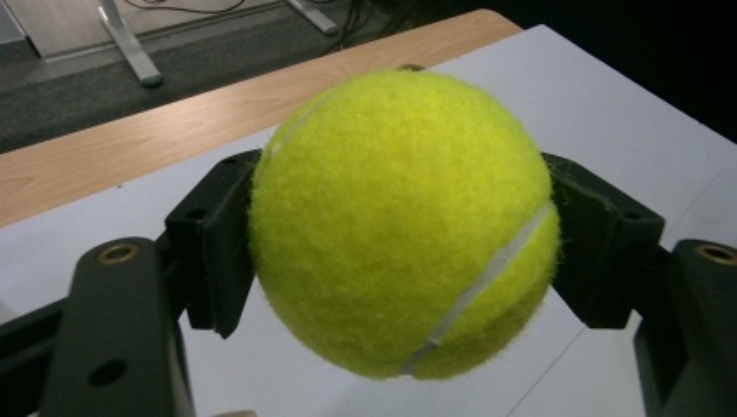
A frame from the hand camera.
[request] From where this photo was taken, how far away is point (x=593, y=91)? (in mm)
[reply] 482 mm.
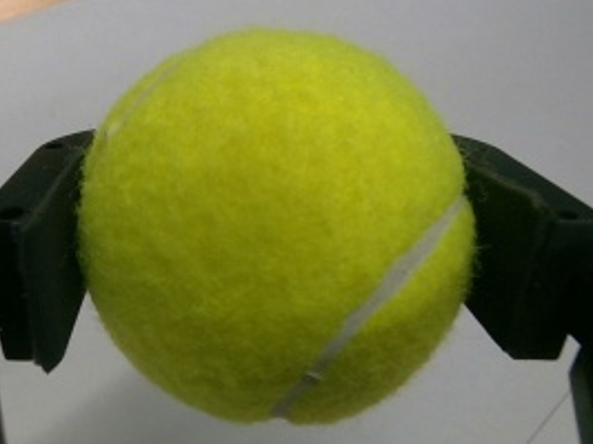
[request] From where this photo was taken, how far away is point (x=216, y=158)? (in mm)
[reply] 71 mm.
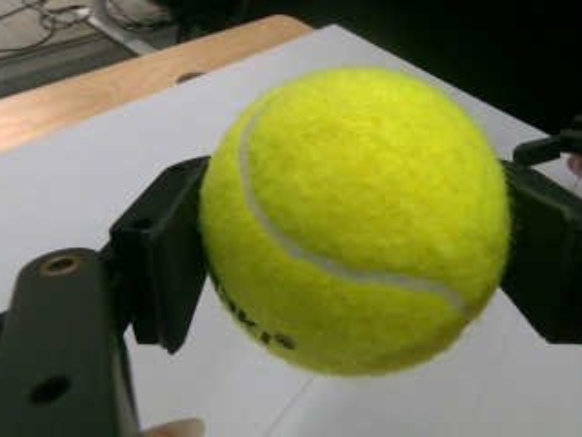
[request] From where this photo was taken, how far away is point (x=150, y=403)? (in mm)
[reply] 222 mm.
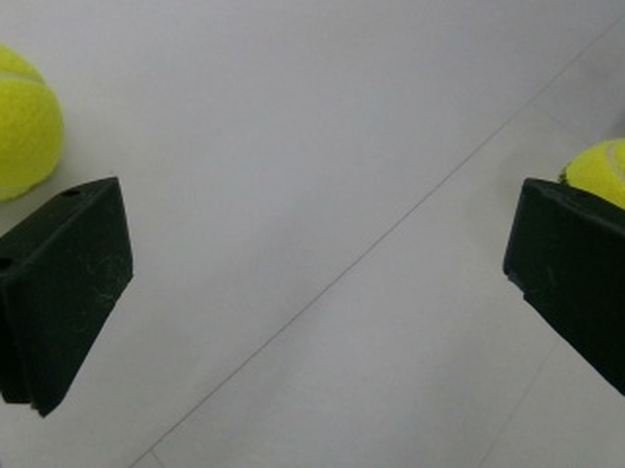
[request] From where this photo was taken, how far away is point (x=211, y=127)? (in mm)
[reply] 230 mm.
